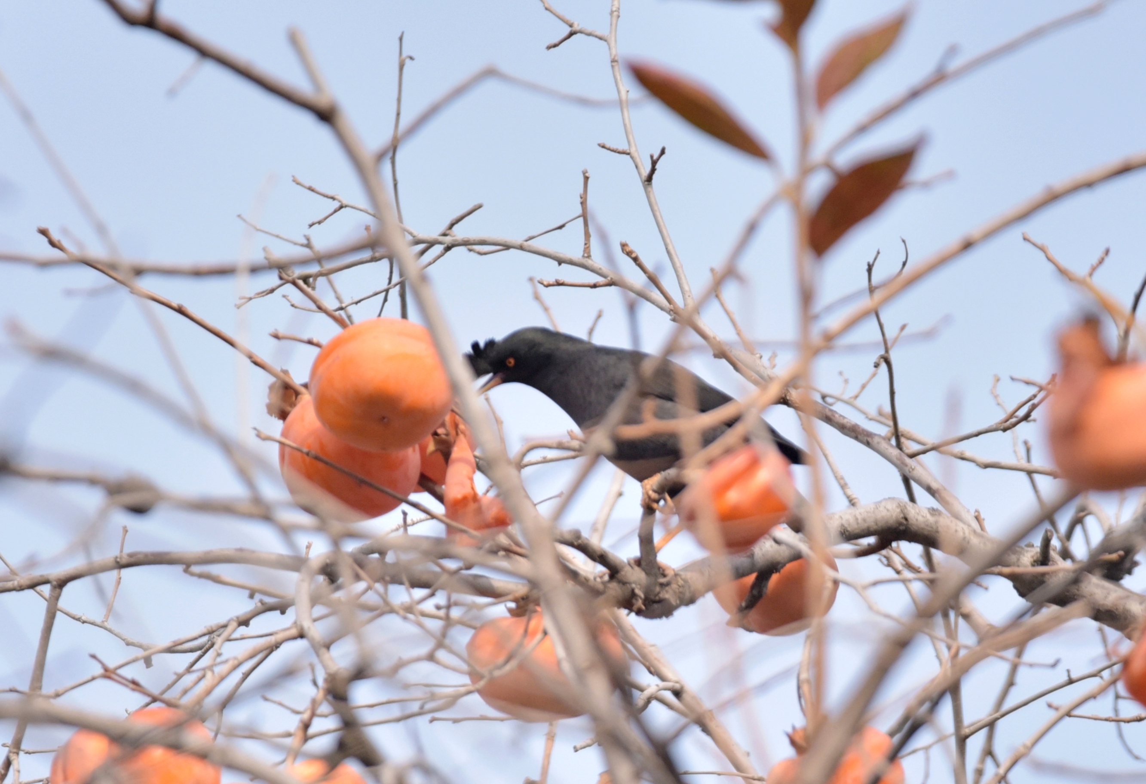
What distance separates the reddish brown leaf at [696, 106] from the camera?
A: 231.9 centimeters B: 489.3 centimeters C: 52.1 centimeters D: 109.9 centimeters
C: 52.1 centimeters

How big is the reddish brown leaf at [696, 106] along its longest side?
A: 12.4 centimeters B: 6.3 centimeters
B: 6.3 centimeters

